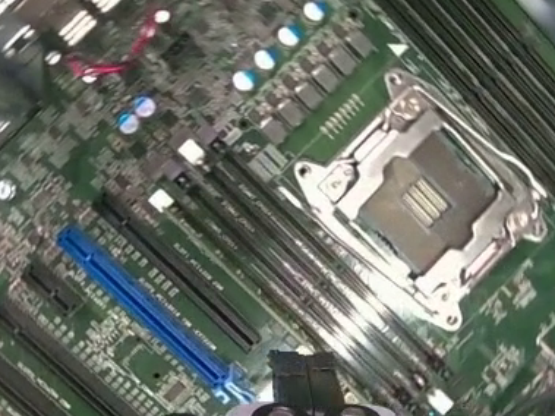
please estimate depth for point (135,82)
[millimetres]
238 mm

please estimate depth for point (311,317)
[millimetres]
251 mm

please estimate depth for point (268,380)
[millimetres]
251 mm

please estimate depth for point (148,2)
[millimetres]
236 mm

please estimate depth for point (125,260)
[millimetres]
244 mm

please estimate depth for point (517,268)
[millimetres]
260 mm

